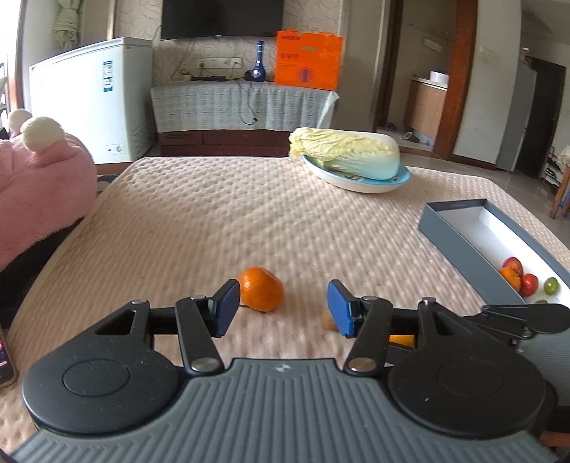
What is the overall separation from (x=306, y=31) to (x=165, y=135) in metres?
1.318

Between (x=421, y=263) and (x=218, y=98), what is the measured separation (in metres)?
1.614

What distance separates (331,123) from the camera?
204.9 cm

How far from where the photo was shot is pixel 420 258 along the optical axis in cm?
29.6

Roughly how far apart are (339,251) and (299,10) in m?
2.079

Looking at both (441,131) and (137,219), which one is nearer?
(137,219)

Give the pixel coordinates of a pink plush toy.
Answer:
(39, 185)

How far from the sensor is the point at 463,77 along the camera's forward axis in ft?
6.128

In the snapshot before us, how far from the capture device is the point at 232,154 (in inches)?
69.43

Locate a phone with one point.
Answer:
[5, 359]

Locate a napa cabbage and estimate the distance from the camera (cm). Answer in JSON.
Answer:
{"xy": [349, 153], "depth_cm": 43.2}

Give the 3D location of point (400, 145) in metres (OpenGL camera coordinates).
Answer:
(1.242, 0.833, -2.575)

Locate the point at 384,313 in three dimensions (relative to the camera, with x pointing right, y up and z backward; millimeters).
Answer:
(37, -34, -91)

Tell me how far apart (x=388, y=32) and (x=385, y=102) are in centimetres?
153.0

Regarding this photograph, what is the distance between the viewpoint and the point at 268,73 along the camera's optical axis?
176.0 cm

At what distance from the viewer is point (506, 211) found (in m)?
0.443

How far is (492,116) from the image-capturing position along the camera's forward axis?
6.884ft

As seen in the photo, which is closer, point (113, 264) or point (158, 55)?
point (113, 264)

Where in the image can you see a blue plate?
(398, 181)

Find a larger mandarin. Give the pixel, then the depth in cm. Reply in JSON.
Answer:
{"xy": [261, 290], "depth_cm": 20.6}

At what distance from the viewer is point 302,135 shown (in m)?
0.450

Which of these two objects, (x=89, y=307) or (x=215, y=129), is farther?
(x=215, y=129)
